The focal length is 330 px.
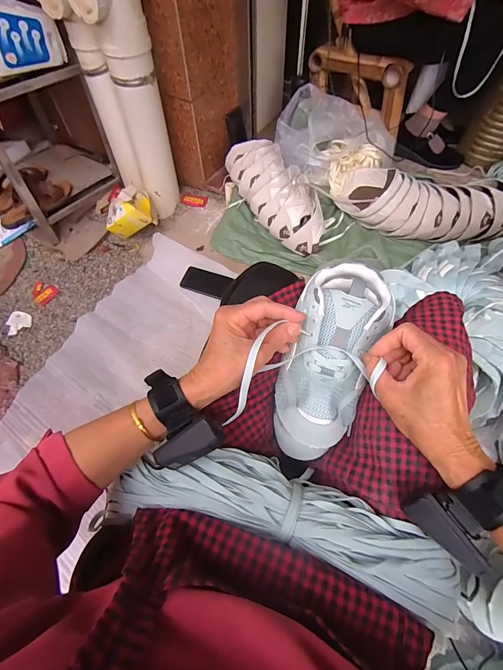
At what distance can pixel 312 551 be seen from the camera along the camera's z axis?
0.301 metres

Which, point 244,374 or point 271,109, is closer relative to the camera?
point 244,374

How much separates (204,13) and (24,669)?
1.151 meters

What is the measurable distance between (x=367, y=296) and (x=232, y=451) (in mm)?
235

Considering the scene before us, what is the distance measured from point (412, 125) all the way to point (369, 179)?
12.85 inches

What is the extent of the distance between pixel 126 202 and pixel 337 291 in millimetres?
851

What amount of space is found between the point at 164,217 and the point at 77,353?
1.725ft

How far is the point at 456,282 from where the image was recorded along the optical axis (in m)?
0.725

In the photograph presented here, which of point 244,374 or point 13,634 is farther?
point 244,374

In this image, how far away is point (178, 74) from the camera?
0.844 meters

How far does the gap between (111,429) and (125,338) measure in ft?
2.155

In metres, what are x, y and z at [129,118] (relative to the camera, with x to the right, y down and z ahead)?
(-0.332, -0.590, 0.894)

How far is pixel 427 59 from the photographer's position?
828mm

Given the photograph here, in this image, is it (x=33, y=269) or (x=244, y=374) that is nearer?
(x=244, y=374)

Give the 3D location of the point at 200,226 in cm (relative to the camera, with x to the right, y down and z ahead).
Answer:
(-16.4, -35.1, 105.6)

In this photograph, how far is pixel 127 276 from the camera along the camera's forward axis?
103.4 centimetres

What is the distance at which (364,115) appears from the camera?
950 millimetres

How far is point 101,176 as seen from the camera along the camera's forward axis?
117.8cm

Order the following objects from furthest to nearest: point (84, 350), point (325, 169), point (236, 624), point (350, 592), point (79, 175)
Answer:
point (79, 175) → point (325, 169) → point (84, 350) → point (350, 592) → point (236, 624)

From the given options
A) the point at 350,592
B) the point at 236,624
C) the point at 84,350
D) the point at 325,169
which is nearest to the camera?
the point at 236,624

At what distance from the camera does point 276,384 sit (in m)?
0.405

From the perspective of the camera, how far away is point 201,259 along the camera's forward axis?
3.288 feet

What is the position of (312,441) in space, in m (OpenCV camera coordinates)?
(0.068, 0.120, 0.367)
